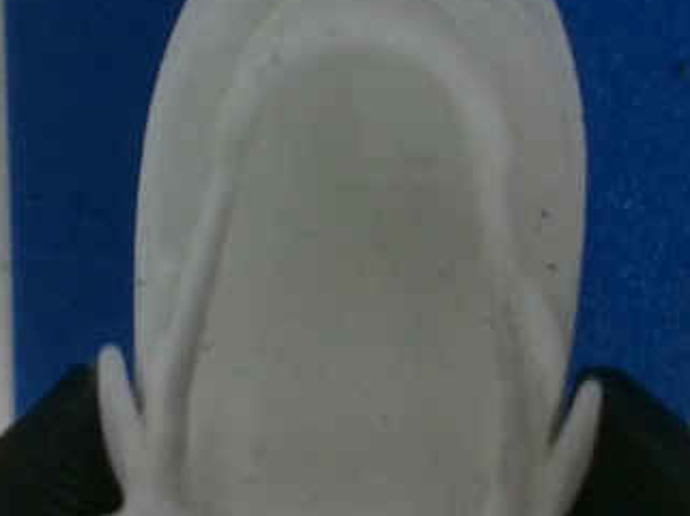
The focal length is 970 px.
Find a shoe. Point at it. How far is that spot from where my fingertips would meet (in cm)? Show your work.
Where the fingertips would meet: pixel (329, 467), depth ≈ 11.9 cm
Shoe: pixel (338, 448), depth ≈ 13.4 cm
Ahead = object depth - fingertip depth = 13.4 - 11.9 = 1.5 cm
Right of the fingertips ≈ 0.2 cm
Down from the fingertips ≈ 0.1 cm
Total distance = √(ahead² + right² + down²) = √(1.5² + 0.2² + 0.1²) = 1.5 cm
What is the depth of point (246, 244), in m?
0.131
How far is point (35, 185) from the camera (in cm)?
14.4
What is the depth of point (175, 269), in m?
0.138
